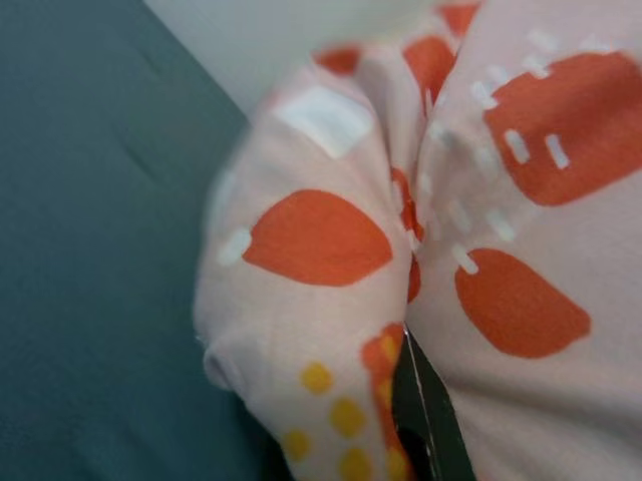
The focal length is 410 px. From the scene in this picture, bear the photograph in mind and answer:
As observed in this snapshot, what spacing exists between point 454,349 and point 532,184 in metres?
0.042

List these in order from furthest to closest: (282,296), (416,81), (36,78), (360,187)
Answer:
(36,78) → (416,81) → (360,187) → (282,296)

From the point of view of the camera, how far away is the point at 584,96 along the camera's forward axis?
0.089 meters

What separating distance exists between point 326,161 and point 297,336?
4.3 cm

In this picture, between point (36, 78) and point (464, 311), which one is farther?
point (36, 78)

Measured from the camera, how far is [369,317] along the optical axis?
66 millimetres

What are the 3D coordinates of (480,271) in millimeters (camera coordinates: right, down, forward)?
(36, 7, 92)

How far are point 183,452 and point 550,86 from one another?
195 mm

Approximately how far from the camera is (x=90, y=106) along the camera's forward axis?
0.293 metres

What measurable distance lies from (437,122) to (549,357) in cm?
6.5

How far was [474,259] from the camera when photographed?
9.4 cm

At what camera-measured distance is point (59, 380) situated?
0.504 ft

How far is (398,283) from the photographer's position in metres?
0.075

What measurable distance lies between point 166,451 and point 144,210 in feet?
0.507

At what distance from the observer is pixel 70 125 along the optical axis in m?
0.259

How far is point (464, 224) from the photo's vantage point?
9.9 centimetres

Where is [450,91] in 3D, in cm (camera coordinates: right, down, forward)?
(3.6, -4.1, 11.2)

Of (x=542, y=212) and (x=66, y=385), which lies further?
(x=66, y=385)

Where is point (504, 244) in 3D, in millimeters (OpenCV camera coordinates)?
(42, 1, 94)

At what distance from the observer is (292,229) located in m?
0.073

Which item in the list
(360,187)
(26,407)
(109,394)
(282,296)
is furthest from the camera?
(109,394)

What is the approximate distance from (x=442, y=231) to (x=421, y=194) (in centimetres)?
1.1

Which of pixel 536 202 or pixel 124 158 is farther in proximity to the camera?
pixel 124 158
